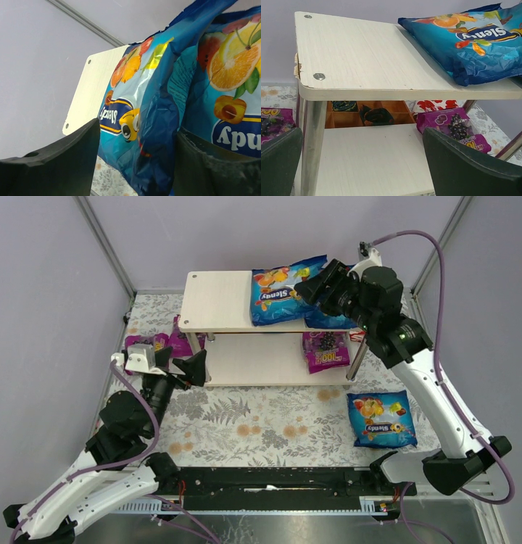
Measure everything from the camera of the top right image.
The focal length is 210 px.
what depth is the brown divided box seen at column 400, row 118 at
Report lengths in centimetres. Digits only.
68.8

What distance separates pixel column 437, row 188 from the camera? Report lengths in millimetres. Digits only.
124

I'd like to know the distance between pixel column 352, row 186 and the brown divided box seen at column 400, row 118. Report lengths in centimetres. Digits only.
30.8

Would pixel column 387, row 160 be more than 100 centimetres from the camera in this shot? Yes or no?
No.

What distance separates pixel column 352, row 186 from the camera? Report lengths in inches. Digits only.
16.6

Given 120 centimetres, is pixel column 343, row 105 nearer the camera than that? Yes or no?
Yes.

